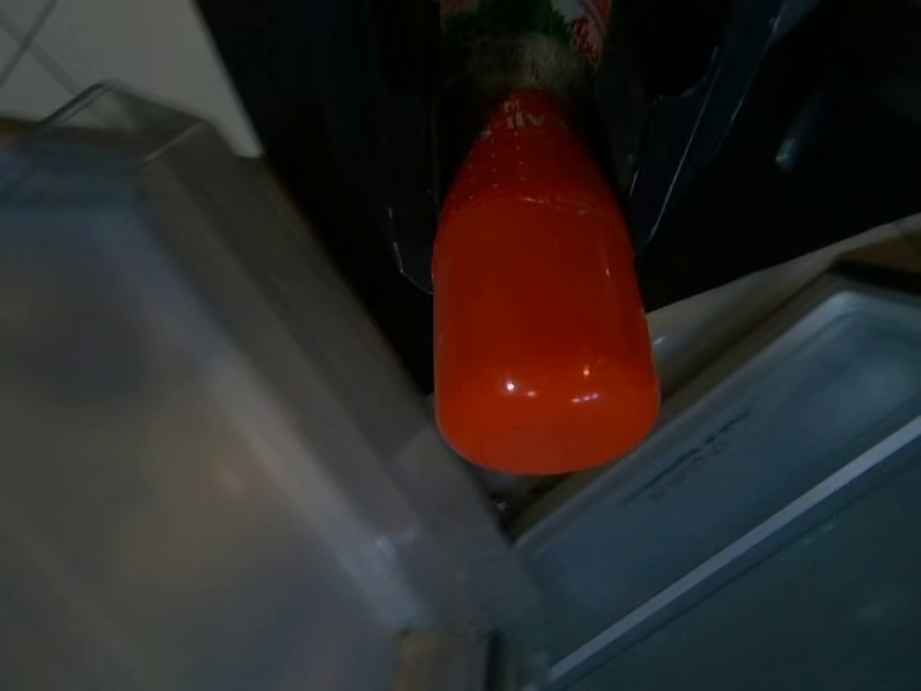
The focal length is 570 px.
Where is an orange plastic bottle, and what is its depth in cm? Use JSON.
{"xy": [549, 387], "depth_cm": 6.1}
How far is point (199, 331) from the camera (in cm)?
38.2
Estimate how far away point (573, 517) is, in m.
0.65
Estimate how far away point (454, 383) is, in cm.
6.6
